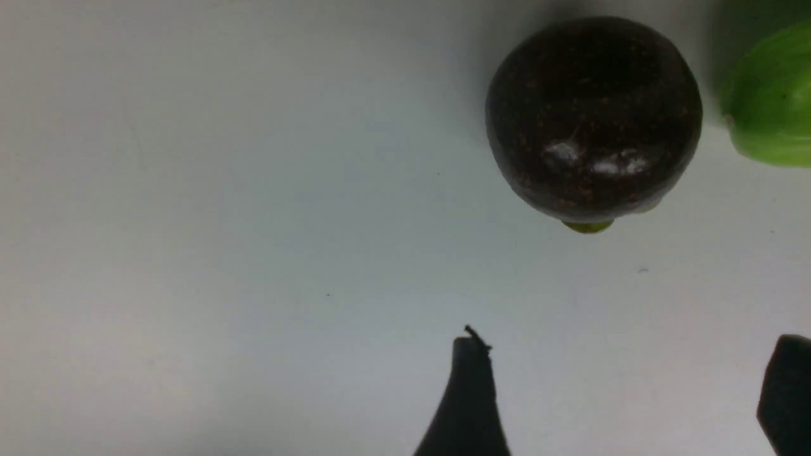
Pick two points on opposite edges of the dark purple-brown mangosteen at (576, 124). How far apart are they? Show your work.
Real span ≈ 6.3 cm
Opposite edges: (493, 154), (696, 83)
Span in pixels = sqrt((696 - 493)^2 + (154 - 83)^2) = 215 px
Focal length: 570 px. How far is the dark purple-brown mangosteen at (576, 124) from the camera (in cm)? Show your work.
Distance = focal length * real span / span in pixels = 570 * 6.3 / 215 = 16.7 cm
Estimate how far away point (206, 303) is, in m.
0.223
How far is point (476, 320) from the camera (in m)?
0.231
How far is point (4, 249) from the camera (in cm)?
21.4
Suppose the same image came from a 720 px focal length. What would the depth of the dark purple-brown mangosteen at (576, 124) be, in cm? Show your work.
Distance = focal length * real span / span in pixels = 720 * 6.3 / 215 = 21.1 cm
